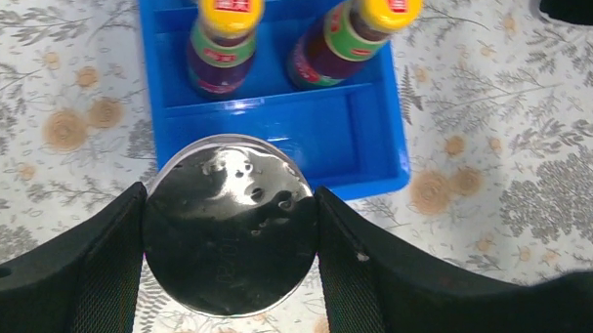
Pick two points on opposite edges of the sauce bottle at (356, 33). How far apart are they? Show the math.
Actual size ≈ 4.0 cm
Edges: (335, 7), (373, 55)
Size in the image = √((373 - 335)² + (55 - 7)²) = 61 px
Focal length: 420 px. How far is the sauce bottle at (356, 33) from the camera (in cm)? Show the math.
Distance from the camera = focal length × actual size / size in the image = 420 × 4.0 / 61 = 27.5 cm
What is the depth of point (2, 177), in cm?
38.8
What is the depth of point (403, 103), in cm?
42.8
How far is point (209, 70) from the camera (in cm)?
29.4
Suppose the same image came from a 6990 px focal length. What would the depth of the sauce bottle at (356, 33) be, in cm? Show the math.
Distance from the camera = focal length × actual size / size in the image = 6990 × 4.0 / 61 = 458.4 cm
